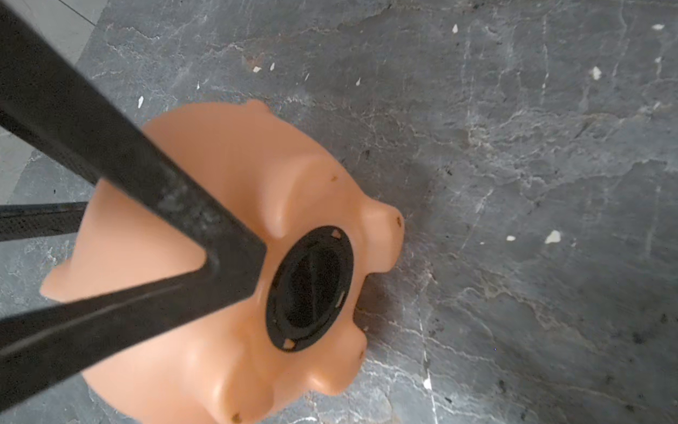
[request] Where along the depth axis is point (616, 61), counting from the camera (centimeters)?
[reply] 14.8
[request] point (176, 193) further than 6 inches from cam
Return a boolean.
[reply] False
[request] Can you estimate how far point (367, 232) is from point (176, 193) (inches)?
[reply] 3.0
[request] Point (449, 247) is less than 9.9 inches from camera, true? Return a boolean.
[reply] True
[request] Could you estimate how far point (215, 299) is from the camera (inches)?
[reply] 3.3
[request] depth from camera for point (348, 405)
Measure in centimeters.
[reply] 16.4
